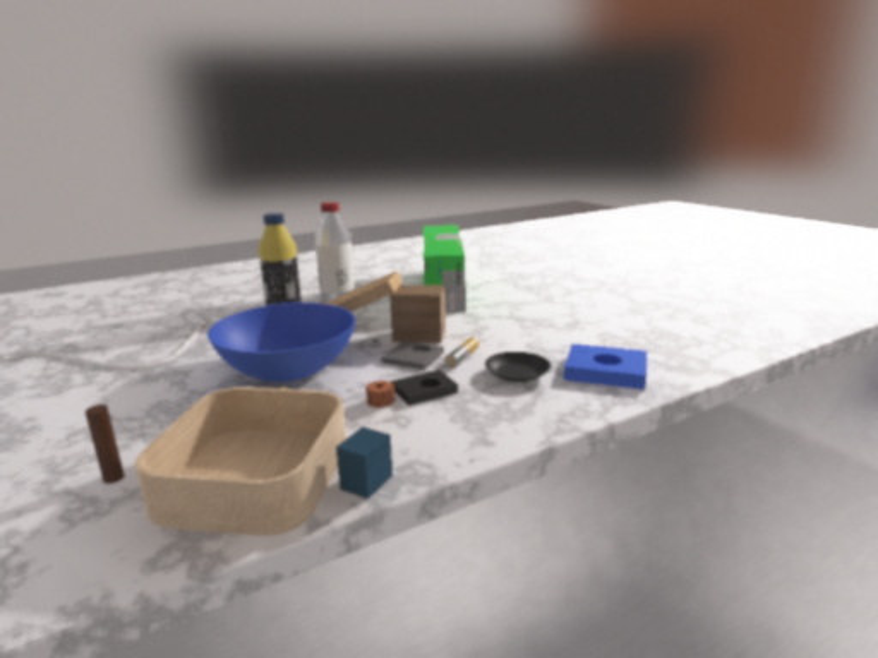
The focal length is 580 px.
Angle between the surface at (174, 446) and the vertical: 0 deg
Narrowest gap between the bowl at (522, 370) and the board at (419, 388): 1.8 inches
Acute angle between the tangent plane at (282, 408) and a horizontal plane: 90 deg
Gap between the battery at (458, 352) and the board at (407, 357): 0.7 inches
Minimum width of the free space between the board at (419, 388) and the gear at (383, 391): 0.3 inches
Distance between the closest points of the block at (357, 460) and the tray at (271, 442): 0.5 inches
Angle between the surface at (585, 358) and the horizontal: 1 deg
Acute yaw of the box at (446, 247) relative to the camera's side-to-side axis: 89 deg
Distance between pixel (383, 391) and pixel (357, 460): 6.1 inches
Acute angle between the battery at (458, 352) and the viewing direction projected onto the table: 29 deg
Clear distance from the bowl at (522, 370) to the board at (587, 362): 0.6 inches
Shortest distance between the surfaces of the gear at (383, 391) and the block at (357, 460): 4.2 inches
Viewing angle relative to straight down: 69 deg
